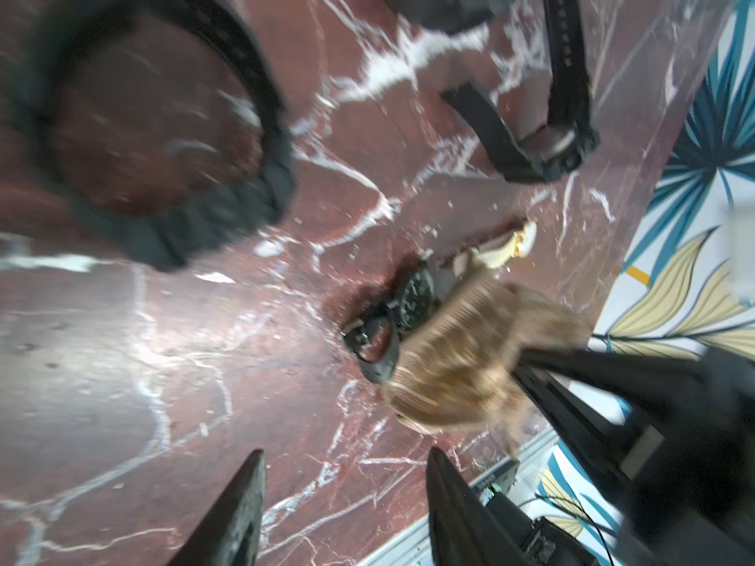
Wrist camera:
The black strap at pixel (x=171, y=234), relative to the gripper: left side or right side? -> left
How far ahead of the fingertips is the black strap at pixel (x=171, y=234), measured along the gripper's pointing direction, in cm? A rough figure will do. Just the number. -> 2
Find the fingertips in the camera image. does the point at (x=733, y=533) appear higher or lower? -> lower
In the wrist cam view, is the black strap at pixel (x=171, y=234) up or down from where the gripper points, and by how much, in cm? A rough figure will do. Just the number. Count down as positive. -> -6
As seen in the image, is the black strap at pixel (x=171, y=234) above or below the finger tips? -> above
